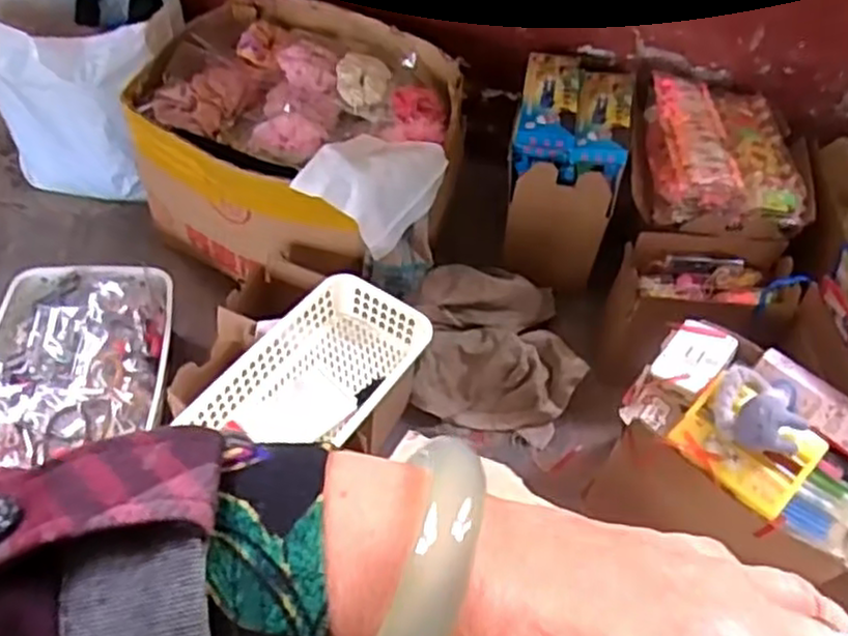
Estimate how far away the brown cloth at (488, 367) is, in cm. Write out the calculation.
Edges: (498, 269), (498, 431)
Real span ≈ 21.0 cm
Span in pixels = 431 - 269 = 162 px
Focal length ≈ 760 px
Depth = focal length × real span / span in pixels = 760 × 21.0 / 162 = 98.5 cm
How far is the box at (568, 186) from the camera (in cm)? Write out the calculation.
Edges: (582, 57), (549, 288)
Real span ≈ 32.5 cm
Span in pixels = √((582 - 549)² + (288 - 57)²) = 233 px
Depth = focal length × real span / span in pixels = 760 × 32.5 / 233 = 106.0 cm
